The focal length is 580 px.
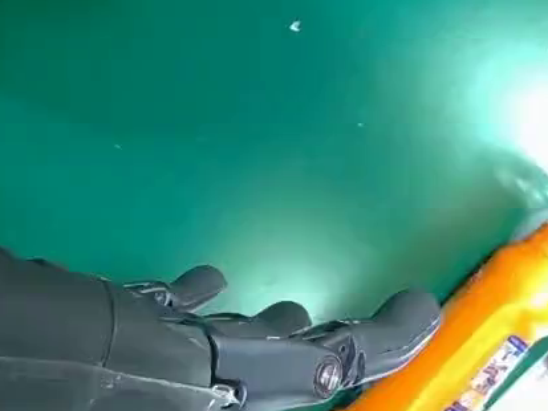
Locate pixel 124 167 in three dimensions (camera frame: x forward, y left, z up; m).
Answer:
(0.222, 0.057, 0.015)

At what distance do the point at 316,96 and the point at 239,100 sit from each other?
0.039m

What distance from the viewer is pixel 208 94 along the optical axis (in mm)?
220

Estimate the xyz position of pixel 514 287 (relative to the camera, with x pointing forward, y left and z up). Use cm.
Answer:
(41.0, -17.3, -5.8)

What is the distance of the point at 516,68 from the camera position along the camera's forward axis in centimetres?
31.6

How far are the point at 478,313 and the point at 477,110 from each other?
0.539 feet

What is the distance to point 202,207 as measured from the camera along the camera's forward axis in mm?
258

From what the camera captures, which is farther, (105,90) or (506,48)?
(506,48)

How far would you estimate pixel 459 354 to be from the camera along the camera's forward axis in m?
0.414

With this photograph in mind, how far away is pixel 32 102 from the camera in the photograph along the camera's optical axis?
18.7 centimetres

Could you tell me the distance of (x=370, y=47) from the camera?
0.814 feet

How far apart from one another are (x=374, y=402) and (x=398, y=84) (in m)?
0.264

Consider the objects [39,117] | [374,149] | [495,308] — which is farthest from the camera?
[495,308]

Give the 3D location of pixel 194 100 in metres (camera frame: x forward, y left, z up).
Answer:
(0.218, 0.030, 0.040)

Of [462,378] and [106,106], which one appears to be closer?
[106,106]

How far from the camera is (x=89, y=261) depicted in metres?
0.244

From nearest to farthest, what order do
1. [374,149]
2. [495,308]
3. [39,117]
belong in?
[39,117] → [374,149] → [495,308]

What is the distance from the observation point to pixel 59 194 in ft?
0.703

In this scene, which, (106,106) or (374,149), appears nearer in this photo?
(106,106)

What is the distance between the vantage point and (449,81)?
29.2 cm

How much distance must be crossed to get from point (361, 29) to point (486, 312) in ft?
0.842

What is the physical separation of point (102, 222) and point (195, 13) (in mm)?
92

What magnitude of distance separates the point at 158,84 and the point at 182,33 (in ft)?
0.067
